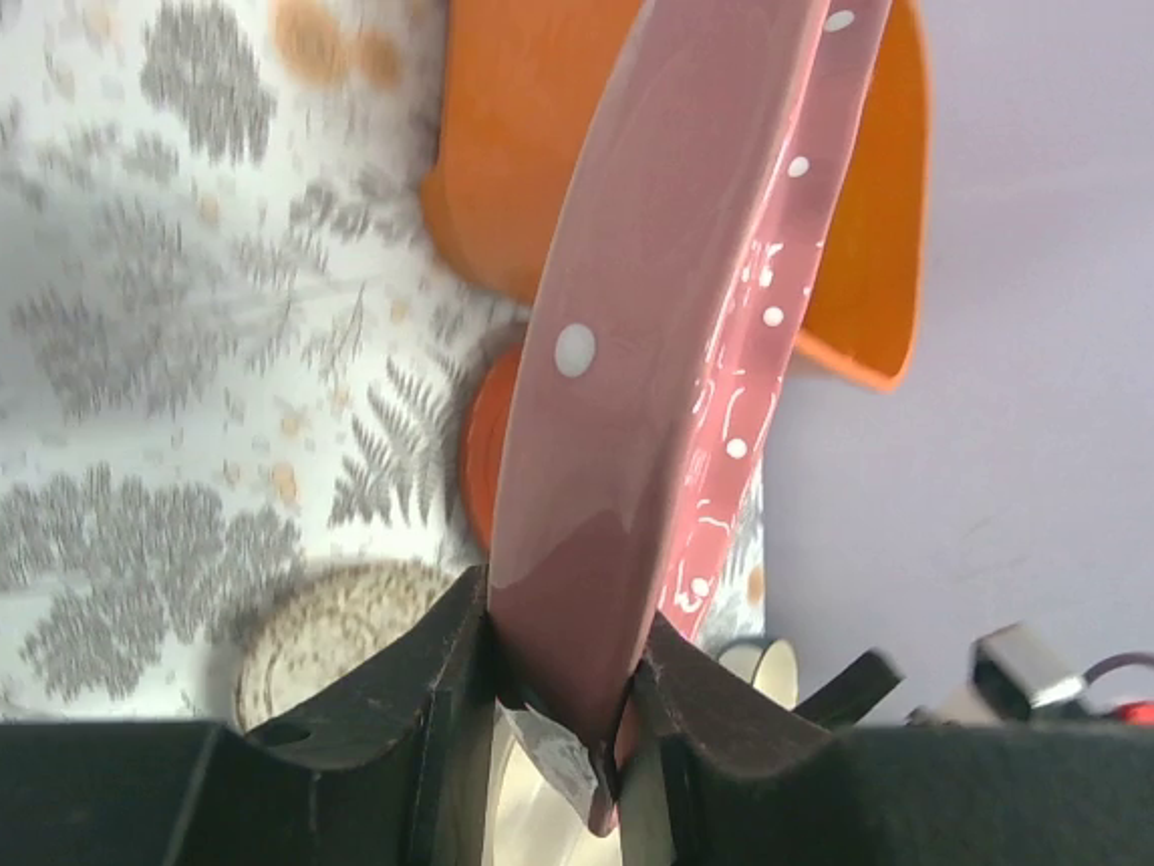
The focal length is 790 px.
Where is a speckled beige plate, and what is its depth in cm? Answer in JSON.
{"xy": [357, 609], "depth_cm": 39.3}
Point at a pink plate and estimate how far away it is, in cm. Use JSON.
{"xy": [705, 186], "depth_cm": 9.3}
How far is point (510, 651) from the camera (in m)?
0.12
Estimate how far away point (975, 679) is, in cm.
36.8
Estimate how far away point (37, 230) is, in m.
0.28
